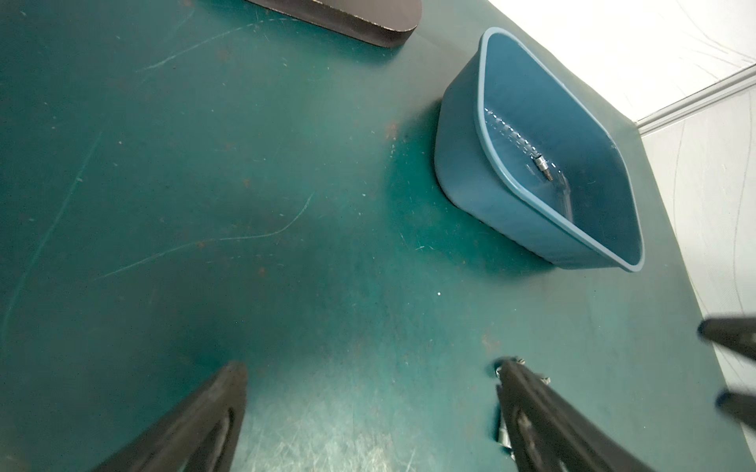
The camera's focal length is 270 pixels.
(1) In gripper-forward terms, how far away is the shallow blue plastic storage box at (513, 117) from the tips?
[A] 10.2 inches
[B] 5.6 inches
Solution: [A] 10.2 inches
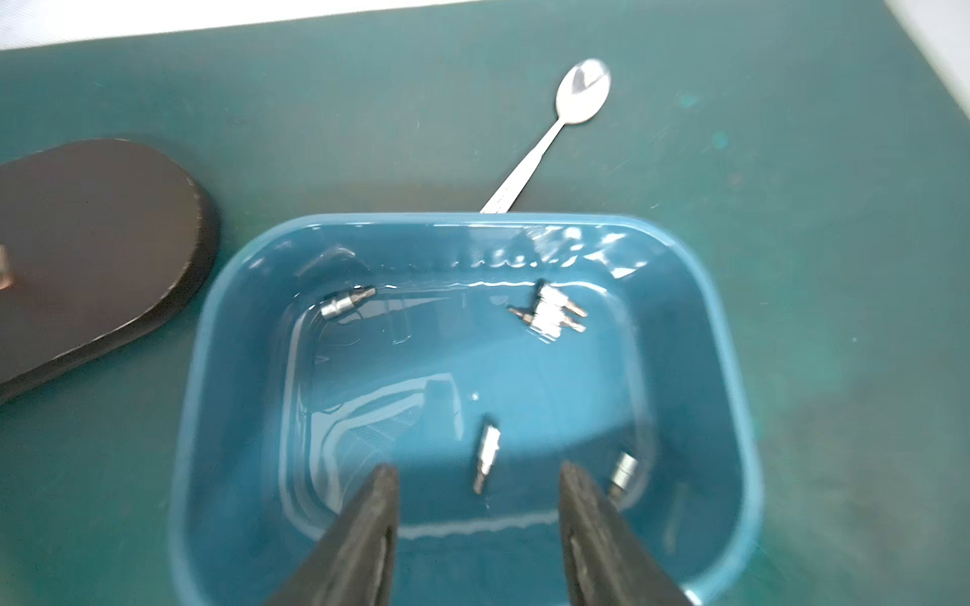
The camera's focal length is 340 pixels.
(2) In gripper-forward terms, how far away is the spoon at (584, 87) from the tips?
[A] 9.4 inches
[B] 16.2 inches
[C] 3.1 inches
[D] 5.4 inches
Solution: [A] 9.4 inches
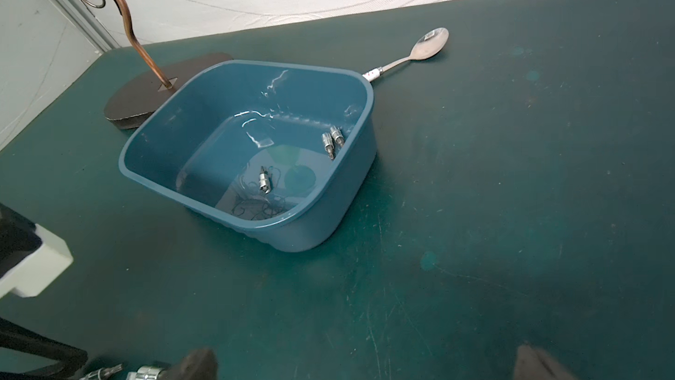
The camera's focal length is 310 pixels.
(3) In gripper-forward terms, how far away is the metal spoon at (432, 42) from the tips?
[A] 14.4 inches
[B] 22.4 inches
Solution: [A] 14.4 inches
